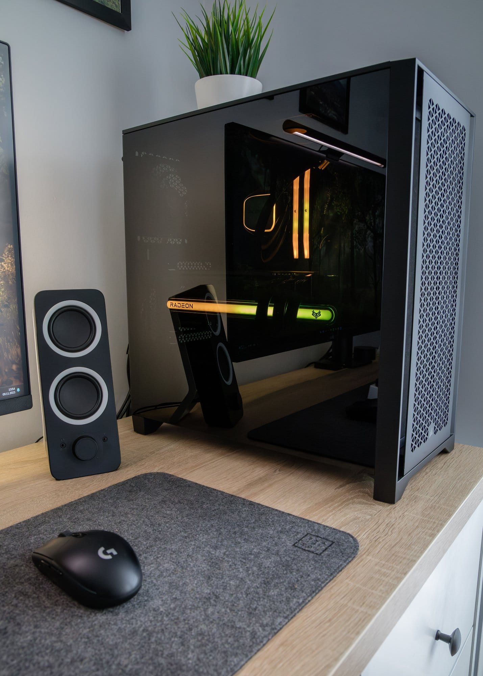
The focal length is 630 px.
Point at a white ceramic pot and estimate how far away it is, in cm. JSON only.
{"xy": [224, 88], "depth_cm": 88.4}
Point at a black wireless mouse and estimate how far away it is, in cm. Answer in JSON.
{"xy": [91, 567], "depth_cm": 53.5}
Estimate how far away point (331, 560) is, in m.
0.59
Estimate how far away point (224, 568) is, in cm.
57.9
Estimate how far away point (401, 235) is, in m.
0.66
